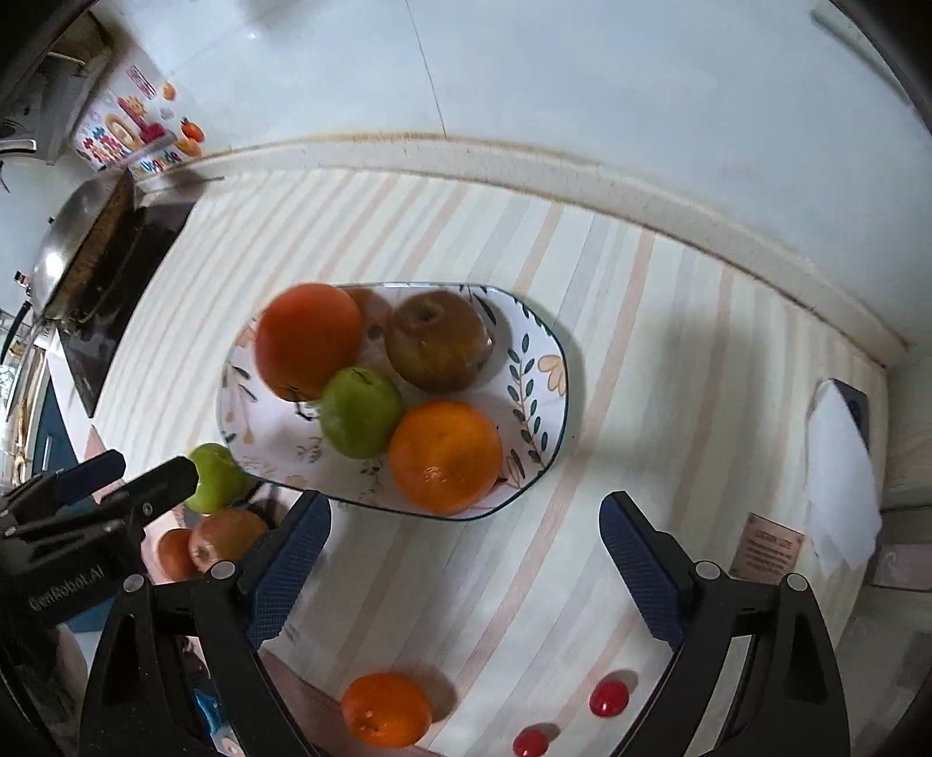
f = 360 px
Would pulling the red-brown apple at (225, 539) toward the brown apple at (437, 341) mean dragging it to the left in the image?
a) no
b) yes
a)
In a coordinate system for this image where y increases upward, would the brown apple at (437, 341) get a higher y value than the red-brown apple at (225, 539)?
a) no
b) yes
b)
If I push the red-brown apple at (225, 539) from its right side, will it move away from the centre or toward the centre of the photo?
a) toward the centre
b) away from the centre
b)
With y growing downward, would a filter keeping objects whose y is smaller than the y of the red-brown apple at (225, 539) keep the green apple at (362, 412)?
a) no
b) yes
b)
